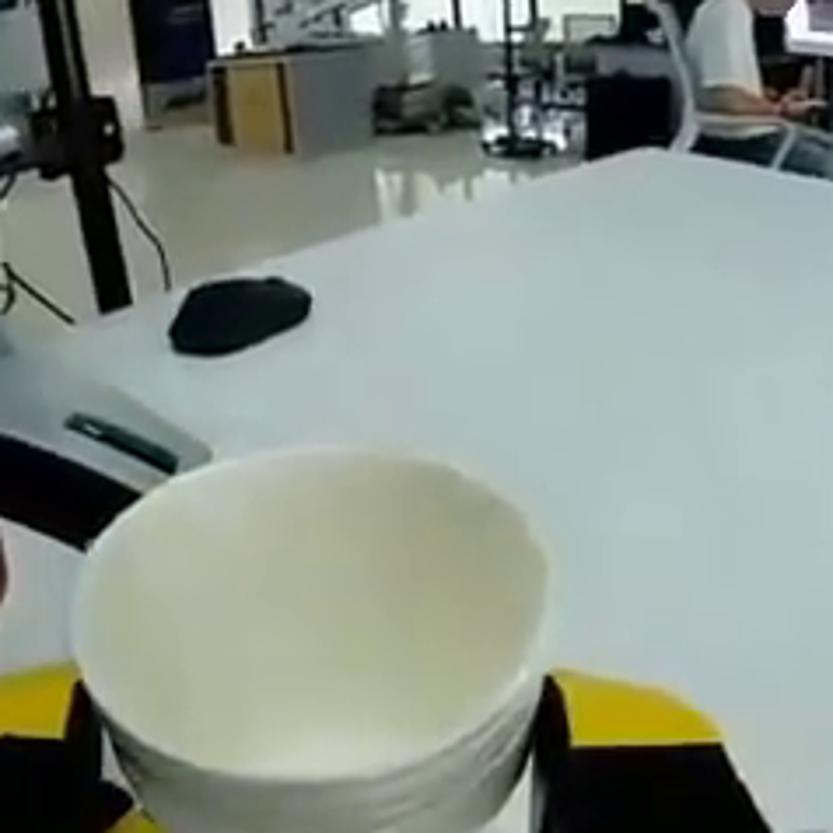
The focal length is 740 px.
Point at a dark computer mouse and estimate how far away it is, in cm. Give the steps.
Position in the image: (225, 316)
Edge pixels: (171, 321), (307, 311)
Apparent size = √((307 - 171)² + (321 - 311)²) = 136 px
Actual size ≈ 9.3 cm
Depth = focal length × actual size / apparent size = 740 × 9.3 / 136 = 50.6 cm
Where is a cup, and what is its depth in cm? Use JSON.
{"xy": [302, 621], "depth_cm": 12.0}
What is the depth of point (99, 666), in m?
0.091
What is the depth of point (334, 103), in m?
4.947
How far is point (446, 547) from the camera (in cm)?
11.4
